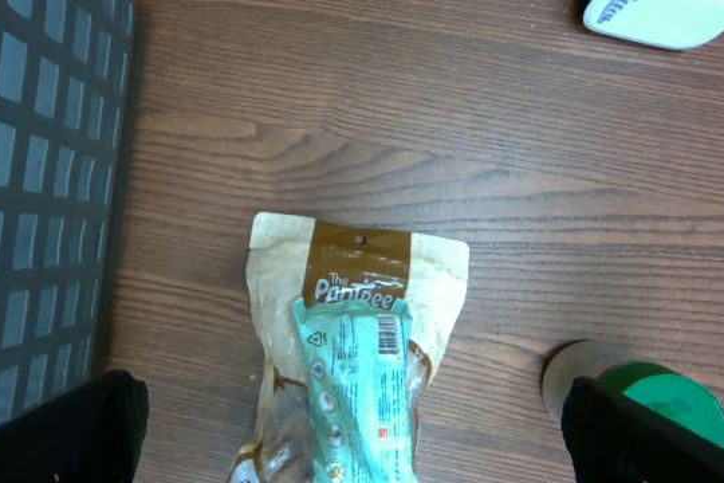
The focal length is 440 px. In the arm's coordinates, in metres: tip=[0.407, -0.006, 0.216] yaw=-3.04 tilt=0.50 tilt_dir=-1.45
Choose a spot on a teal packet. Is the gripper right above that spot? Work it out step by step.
Teal packet: at (353, 333)
Spot straight below the gripper: (350, 307)
Gap right in the picture ≈ 0.001 m
Gap up in the picture ≈ -0.015 m
Picture right, in the arm's axes = (cos(yaw), sin(yaw)) = (cos(-3.04), sin(-3.04)) = (-0.995, -0.101)
Picture up, in the arm's axes = (-sin(yaw), cos(yaw)) = (0.101, -0.995)
Move = gap right · picture right + gap up · picture up = 0.001 · (-0.995, -0.101) + (-0.015) · (0.101, -0.995) = (-0.003, 0.015) m
New position = tip + move = (0.407, -0.006) + (-0.003, 0.015) = (0.404, 0.009) m
Distance to move = √((-0.003)² + 0.015²) = 0.015 m
Lined up (within 0.02 m)? 0.015 < 0.02, so yes
